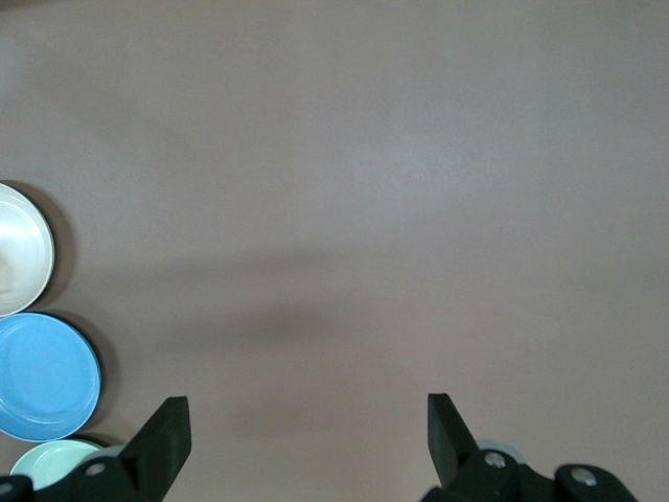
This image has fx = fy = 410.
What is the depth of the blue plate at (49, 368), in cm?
62.2
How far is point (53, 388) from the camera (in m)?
0.607
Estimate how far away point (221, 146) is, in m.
0.565
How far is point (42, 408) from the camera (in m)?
0.610
